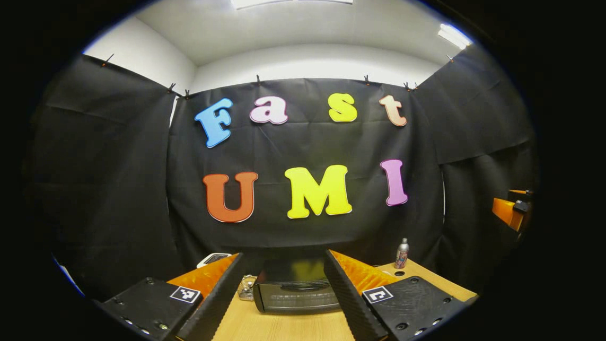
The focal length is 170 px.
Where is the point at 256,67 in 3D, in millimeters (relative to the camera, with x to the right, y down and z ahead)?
(-445, -1226, 1405)

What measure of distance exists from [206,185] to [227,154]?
233 millimetres

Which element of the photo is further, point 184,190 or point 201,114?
point 201,114

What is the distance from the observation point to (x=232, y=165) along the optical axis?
0.860m

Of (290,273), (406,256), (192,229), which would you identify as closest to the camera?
(290,273)

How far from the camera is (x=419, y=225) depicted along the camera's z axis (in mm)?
844

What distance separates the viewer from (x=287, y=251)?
0.772m

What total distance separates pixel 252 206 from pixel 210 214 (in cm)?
23.9

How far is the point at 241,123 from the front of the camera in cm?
91.0

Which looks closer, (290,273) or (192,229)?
(290,273)

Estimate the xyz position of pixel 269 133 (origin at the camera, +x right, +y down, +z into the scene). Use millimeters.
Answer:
(-187, -239, 916)

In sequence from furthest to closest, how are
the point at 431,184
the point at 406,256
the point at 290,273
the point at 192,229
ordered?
the point at 431,184 → the point at 192,229 → the point at 406,256 → the point at 290,273

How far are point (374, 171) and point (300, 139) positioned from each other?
0.463 metres

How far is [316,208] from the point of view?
84.9 cm

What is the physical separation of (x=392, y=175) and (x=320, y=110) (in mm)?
609

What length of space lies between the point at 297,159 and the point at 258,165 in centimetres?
21.0

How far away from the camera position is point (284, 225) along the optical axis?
31.91 inches

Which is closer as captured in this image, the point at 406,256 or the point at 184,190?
the point at 406,256

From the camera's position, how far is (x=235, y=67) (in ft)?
4.660

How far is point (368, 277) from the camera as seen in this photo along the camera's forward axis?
3.38 inches

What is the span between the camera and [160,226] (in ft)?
1.990

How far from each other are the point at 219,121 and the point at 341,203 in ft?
2.893

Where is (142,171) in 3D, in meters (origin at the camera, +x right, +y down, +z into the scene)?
(-0.805, -0.012, 0.569)
